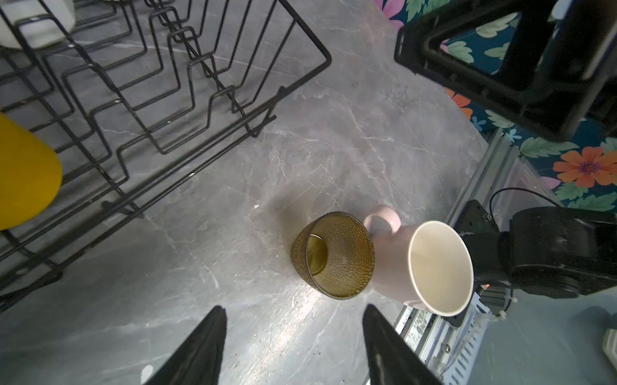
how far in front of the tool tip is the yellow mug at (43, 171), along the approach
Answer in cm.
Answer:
It's 10.3 cm.
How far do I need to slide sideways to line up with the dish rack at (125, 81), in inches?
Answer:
Just about 7.6 in to the left.
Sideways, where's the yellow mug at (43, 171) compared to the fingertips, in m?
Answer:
About 0.209 m to the left.
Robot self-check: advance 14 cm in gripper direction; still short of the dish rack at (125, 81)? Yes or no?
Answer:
Yes
